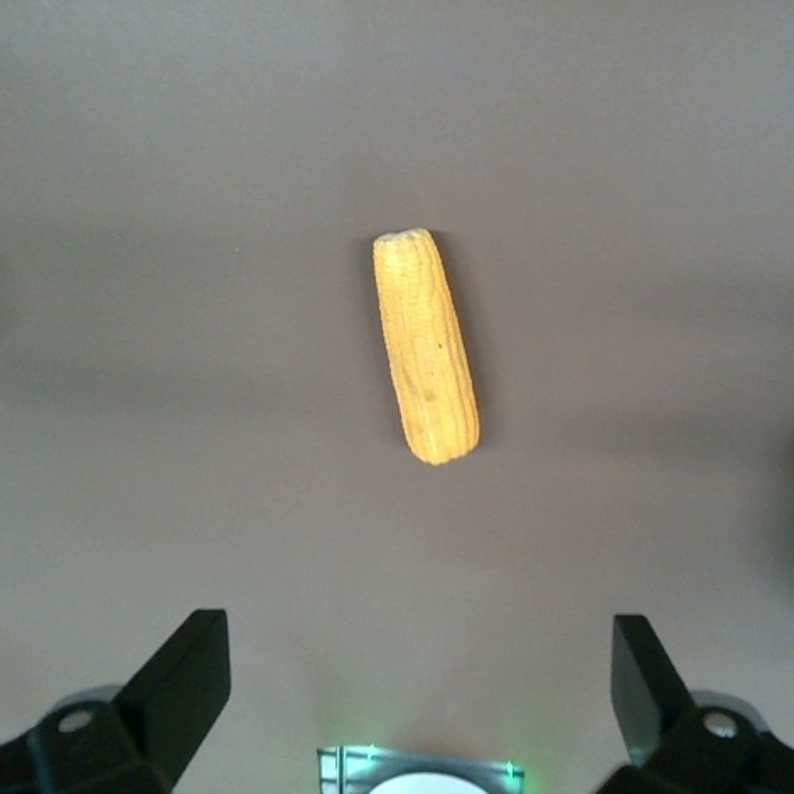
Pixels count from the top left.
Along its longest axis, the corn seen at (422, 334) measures 149 mm.
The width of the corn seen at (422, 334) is 47 mm.
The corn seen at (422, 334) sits 402 mm from the camera.
